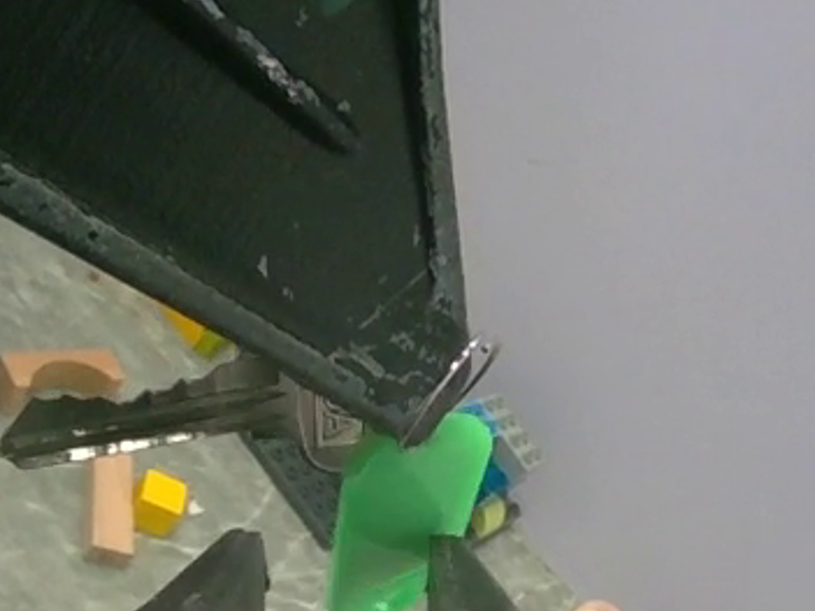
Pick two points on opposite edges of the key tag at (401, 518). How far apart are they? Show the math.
Physical size: about 1.5 cm
Endpoints: (339, 497), (449, 535)
Size in the image = sqrt((449 - 339)^2 + (535 - 497)^2) = 116 px
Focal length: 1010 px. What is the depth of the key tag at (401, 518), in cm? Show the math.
Depth = focal length * physical size / size in the image = 1010 * 1.5 / 116 = 13.1 cm
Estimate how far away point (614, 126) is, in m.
0.700
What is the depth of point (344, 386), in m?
0.113
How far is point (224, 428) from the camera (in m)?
0.120
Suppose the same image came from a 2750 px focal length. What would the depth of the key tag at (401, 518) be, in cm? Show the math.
Depth = focal length * physical size / size in the image = 2750 * 1.5 / 116 = 35.6 cm
